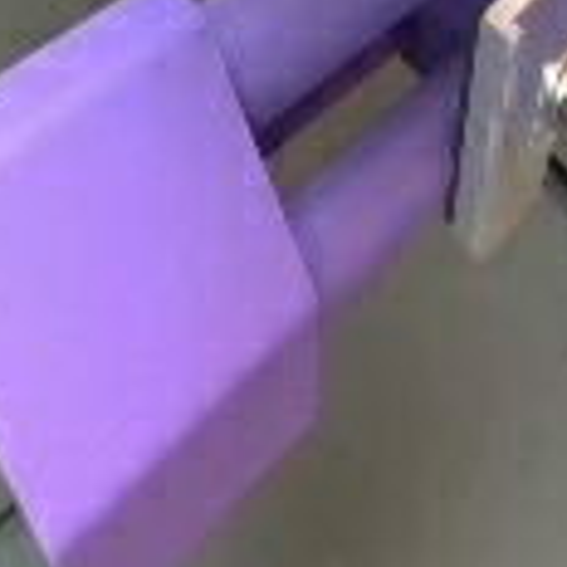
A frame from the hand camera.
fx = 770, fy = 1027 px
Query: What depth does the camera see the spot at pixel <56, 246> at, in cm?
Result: Close to 10.0 centimeters.
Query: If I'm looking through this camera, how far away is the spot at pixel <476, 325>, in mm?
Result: The depth is 330 millimeters.
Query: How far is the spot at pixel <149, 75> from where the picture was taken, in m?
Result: Looks like 0.106 meters.
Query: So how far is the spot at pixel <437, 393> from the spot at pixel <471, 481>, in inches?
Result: Best guess: 1.2 inches.
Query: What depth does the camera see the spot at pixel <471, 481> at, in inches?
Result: Its depth is about 11.9 inches.
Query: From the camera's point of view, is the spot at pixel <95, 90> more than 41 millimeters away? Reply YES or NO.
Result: YES
